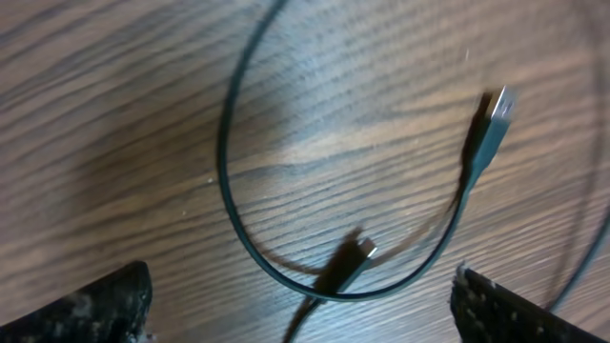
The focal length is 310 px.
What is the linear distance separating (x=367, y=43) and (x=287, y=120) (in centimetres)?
5.1

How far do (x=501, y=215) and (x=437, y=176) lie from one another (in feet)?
0.162

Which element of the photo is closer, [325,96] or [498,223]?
[325,96]

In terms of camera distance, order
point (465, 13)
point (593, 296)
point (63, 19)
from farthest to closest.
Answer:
point (593, 296) > point (465, 13) > point (63, 19)

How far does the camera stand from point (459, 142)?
6.33 inches

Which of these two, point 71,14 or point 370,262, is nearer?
point 71,14

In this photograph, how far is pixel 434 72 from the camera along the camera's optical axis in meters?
0.151

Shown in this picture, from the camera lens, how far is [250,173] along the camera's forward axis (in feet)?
0.480

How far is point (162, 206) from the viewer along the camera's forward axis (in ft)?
0.469

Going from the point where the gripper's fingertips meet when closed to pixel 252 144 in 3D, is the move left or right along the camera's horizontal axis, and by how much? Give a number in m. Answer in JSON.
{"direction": "left", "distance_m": 0.024}

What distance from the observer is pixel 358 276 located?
16.6 cm

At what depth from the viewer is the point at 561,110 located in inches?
6.57

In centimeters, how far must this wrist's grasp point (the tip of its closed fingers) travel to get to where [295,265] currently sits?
6.7

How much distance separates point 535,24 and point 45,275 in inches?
10.43

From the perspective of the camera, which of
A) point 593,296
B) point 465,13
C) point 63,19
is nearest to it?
point 63,19

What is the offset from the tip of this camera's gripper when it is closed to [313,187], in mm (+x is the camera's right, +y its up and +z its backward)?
(4, 26, -58)

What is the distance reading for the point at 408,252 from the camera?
0.557 feet

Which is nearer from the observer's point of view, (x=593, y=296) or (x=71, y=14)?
(x=71, y=14)

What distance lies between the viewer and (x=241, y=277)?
157 mm

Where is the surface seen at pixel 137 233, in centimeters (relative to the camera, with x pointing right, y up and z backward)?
(-7.9, -2.9, -14.4)

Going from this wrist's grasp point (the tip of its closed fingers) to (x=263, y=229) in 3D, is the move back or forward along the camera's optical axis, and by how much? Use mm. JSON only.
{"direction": "forward", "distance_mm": 58}

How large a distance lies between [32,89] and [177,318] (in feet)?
0.399

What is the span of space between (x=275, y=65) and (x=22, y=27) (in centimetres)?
9.9

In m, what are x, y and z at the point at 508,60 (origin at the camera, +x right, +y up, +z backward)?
(0.103, 0.057, -0.156)

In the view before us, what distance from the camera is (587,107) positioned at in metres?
0.169

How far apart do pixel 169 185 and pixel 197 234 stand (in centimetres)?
2.7

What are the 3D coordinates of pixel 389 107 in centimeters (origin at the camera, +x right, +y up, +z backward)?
(4.1, 3.2, -15.1)
